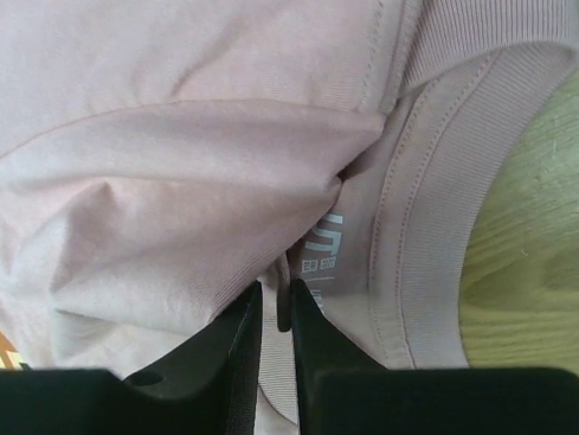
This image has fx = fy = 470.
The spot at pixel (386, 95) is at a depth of 123 mm.
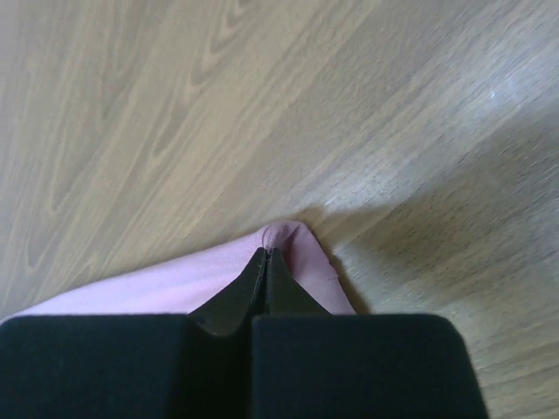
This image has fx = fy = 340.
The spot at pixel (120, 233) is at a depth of 266 mm.
